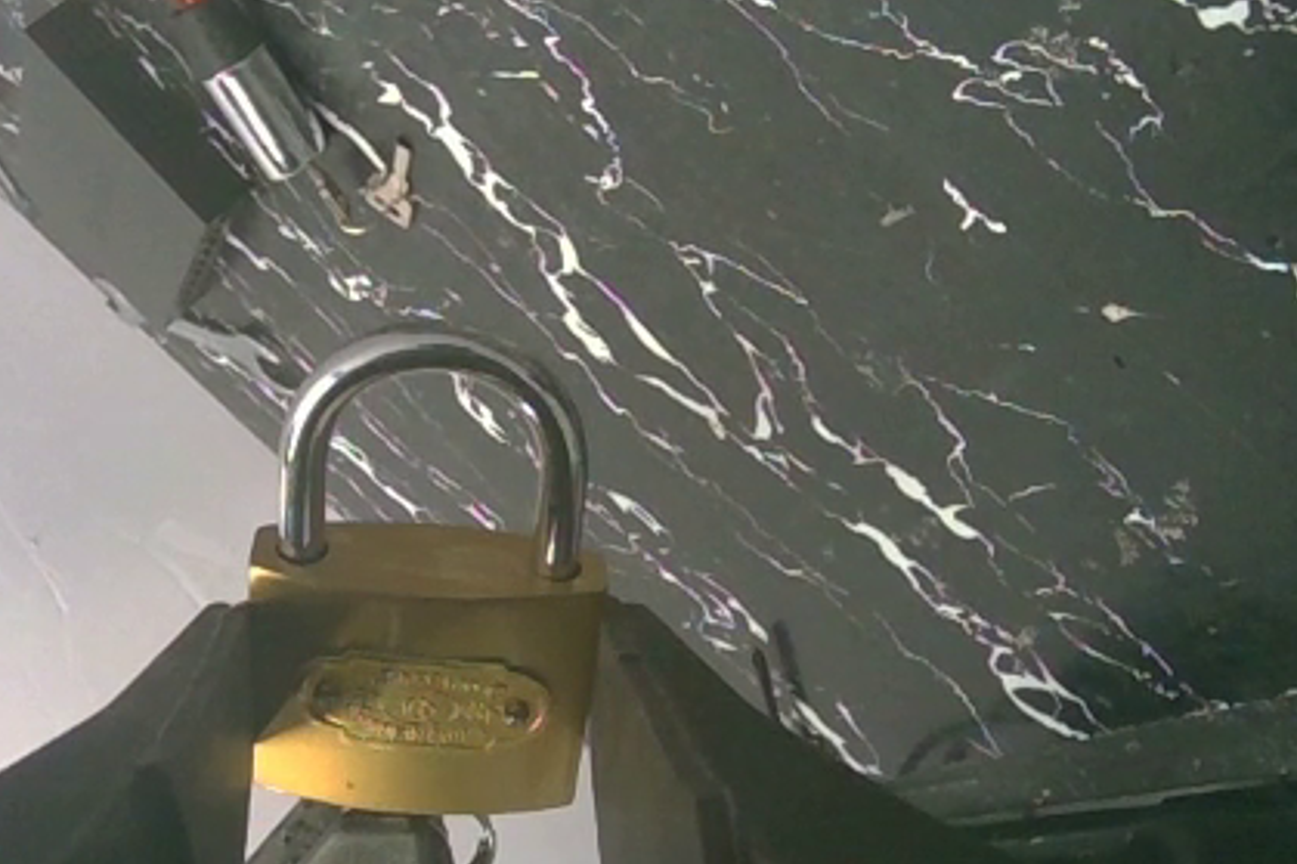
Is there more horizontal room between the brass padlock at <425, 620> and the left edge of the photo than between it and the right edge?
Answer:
no
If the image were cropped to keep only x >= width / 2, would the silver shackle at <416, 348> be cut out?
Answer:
yes
